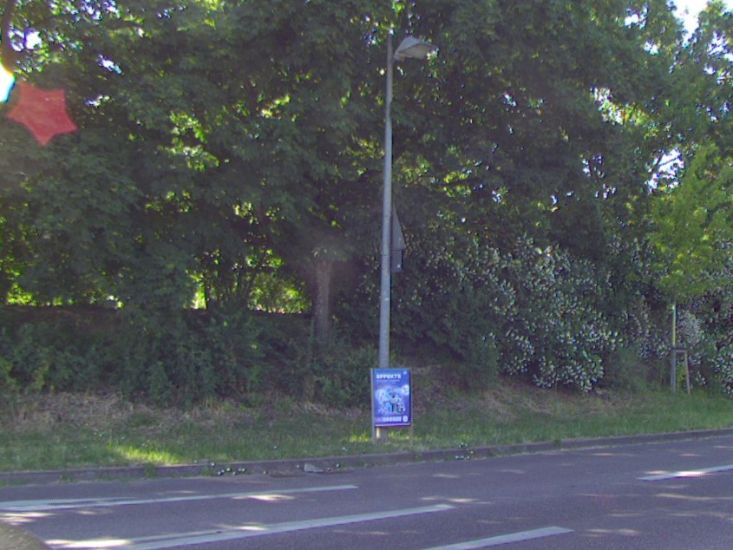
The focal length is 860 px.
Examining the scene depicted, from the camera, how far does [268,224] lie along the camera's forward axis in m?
15.5

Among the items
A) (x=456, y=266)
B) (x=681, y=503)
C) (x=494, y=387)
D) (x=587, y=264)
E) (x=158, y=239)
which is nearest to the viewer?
(x=681, y=503)

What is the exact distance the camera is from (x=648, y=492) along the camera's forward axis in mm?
9437

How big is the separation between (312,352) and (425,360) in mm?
4201

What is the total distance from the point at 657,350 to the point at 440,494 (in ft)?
58.5

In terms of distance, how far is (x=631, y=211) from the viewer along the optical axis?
25.4 m

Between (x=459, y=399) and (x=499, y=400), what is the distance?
1.09 meters

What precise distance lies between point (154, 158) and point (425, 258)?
8.55 metres

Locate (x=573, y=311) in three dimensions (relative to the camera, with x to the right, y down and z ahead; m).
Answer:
(5.30, 0.91, 21.74)

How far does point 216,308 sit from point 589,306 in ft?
34.3

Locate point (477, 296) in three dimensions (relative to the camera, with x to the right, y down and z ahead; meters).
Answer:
(2.56, 0.48, 19.70)

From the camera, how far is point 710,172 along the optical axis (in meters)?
24.5

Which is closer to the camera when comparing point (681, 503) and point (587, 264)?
point (681, 503)

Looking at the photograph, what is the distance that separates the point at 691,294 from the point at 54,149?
64.4ft

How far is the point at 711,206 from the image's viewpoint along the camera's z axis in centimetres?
2337

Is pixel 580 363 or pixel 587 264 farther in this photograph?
pixel 587 264

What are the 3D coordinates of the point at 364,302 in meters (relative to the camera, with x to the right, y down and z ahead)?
(-0.02, 0.58, 18.88)

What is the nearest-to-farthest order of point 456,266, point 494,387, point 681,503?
point 681,503 < point 494,387 < point 456,266

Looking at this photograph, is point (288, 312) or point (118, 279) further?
point (288, 312)

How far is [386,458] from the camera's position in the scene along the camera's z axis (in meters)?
12.4

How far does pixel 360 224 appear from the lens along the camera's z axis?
48.4 feet

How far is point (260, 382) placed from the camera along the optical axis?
15.7 metres

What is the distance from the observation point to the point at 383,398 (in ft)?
43.8
